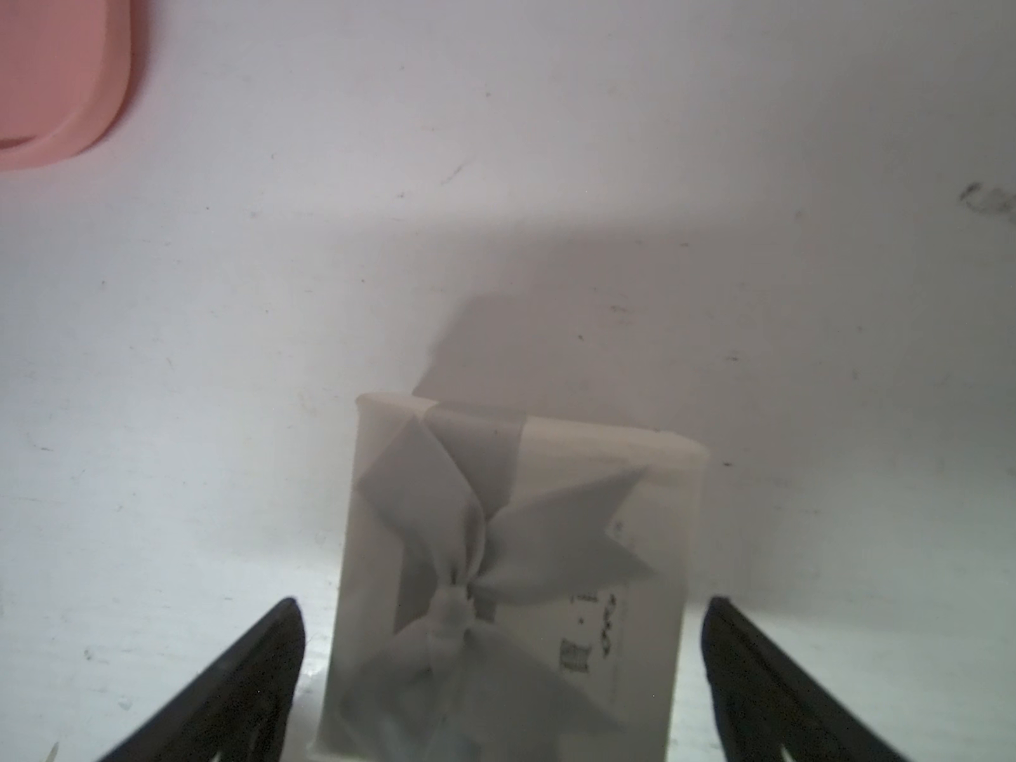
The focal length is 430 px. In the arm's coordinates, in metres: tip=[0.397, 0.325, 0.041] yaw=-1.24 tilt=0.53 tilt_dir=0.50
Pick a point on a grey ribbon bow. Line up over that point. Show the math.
Grey ribbon bow: pixel (458, 580)
Where the gripper would land: (505, 621)
Offset right in the image ≈ -0.008 m
Offset up in the image ≈ 0.013 m
Image right, in the arm's axes = (cos(yaw), sin(yaw)) = (cos(-1.24), sin(-1.24)) = (0.325, -0.946)
Image up, in the arm's axes = (-sin(yaw), cos(yaw)) = (0.946, 0.325)
Move = offset right · image right + offset up · image up = -0.008 · (0.325, -0.946) + 0.013 · (0.946, 0.325) = (0.010, 0.012) m
New position = tip + move = (0.397, 0.325) + (0.010, 0.012) = (0.407, 0.337) m
Distance to move = √(0.010² + 0.012²) = 0.016 m
Lined up before moving (within 0.02 m)? 0.016 < 0.02, so yes
